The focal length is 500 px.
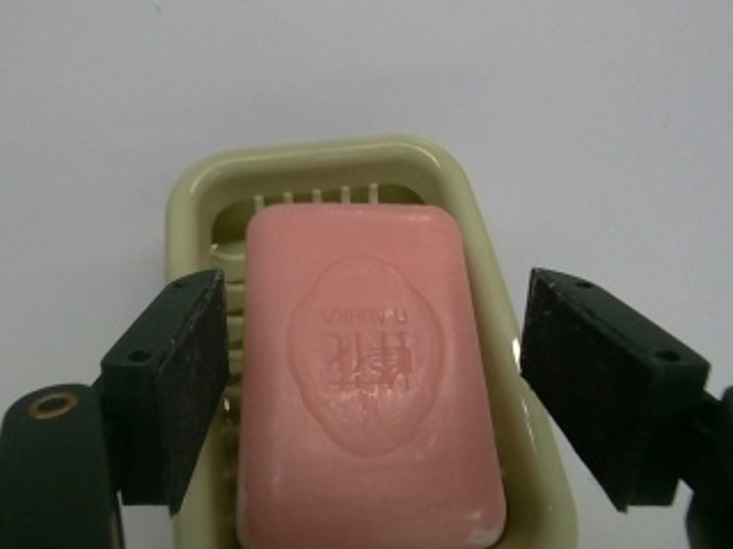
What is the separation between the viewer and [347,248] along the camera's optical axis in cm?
11.2

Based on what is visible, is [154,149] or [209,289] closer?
[209,289]

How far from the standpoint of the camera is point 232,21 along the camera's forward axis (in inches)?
7.94

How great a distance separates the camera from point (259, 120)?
0.18 metres

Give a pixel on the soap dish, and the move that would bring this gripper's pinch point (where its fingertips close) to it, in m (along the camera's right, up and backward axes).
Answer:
(193, 207), offset (-0.046, 0.025, -0.016)

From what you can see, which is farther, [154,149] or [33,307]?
[154,149]

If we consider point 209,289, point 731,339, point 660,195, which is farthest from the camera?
point 660,195

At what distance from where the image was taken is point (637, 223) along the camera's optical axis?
0.18 meters

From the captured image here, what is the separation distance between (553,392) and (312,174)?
0.281 feet

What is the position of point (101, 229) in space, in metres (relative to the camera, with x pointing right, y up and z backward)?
(-0.088, 0.015, -0.156)

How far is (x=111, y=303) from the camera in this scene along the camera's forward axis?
0.481 ft

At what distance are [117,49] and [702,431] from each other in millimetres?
218

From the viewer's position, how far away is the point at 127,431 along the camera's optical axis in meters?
0.07

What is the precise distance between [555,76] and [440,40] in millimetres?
49

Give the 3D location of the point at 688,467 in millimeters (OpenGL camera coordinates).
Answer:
(44, -26, -71)

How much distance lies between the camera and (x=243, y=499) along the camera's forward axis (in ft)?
0.30

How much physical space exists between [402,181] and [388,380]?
0.07 m

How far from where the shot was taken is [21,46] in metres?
0.18
